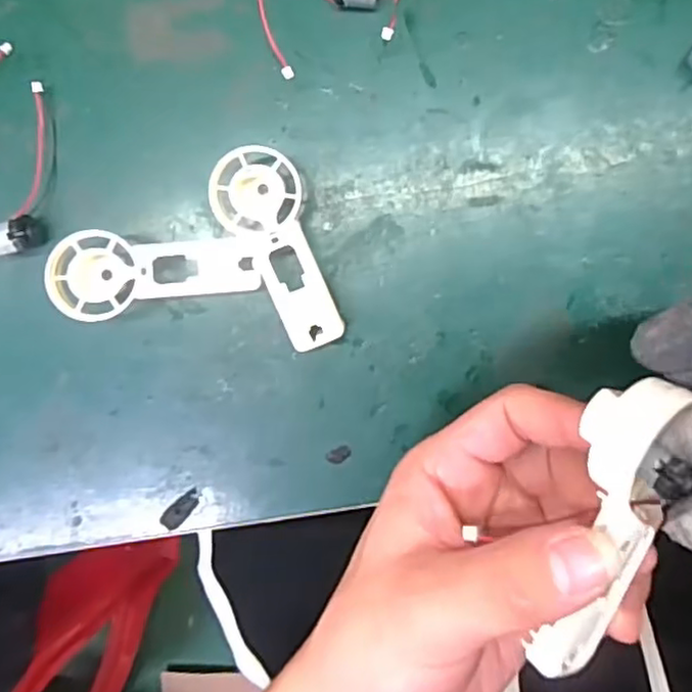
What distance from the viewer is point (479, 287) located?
0.30 meters

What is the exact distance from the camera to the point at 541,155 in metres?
0.29

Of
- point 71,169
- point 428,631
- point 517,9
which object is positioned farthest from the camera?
point 71,169

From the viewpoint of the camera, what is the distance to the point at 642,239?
28.9cm

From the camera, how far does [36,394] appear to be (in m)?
0.33

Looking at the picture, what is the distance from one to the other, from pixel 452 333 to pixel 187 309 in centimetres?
12.8

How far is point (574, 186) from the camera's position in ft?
0.95

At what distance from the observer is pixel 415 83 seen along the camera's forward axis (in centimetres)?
29.0

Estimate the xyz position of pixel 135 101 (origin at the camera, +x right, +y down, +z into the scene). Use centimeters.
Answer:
(-10.4, -12.3, 30.5)

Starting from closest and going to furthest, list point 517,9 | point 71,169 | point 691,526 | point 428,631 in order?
point 691,526, point 428,631, point 517,9, point 71,169

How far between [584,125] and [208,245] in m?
0.18

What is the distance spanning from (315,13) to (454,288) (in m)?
0.15

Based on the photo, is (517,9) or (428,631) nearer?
(428,631)

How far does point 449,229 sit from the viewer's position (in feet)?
0.98

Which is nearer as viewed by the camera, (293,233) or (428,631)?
(428,631)

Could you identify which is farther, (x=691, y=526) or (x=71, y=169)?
(x=71, y=169)

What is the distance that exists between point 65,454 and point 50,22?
214mm

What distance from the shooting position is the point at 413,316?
307mm

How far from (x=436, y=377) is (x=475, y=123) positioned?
12.1cm

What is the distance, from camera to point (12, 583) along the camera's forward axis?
1.852 ft

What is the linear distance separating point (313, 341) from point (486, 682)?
147 mm

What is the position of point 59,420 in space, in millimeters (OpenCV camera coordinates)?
(-139, 32, 330)

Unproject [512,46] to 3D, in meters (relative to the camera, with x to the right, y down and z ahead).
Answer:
(0.079, -0.142, 0.283)
